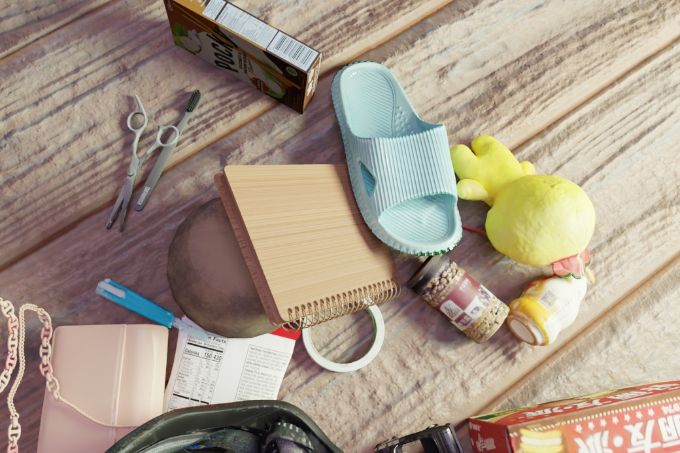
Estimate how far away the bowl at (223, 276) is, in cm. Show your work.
Edge pixels: (198, 206), (259, 335)
True size across the line of sight ≈ 15.5 cm
Apparent size = √((259 − 198)² + (335 − 206)²) = 143 px
Focal length ≈ 600 px
Distance = focal length × true size / apparent size = 600 × 15.5 / 143 = 65.0 cm
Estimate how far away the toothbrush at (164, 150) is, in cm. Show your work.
Edge pixels: (197, 89), (134, 208)
True size across the line of sight ≈ 16.2 cm
Apparent size = √((197 − 134)² + (208 − 89)²) = 135 px
Distance = focal length × true size / apparent size = 600 × 16.2 / 135 = 72.0 cm
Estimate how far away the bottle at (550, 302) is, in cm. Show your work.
Edge pixels: (517, 338), (587, 268)
True size across the line of sight ≈ 11.4 cm
Apparent size = √((587 − 517)² + (338 − 268)²) = 99 px
Distance = focal length × true size / apparent size = 600 × 11.4 / 99 = 69.1 cm
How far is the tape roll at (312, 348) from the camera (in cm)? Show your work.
Edge pixels: (308, 355), (385, 328)
True size across the line of sight ≈ 9.3 cm
Apparent size = √((385 − 308)² + (355 − 328)²) = 82 px
Distance = focal length × true size / apparent size = 600 × 9.3 / 82 = 68.0 cm
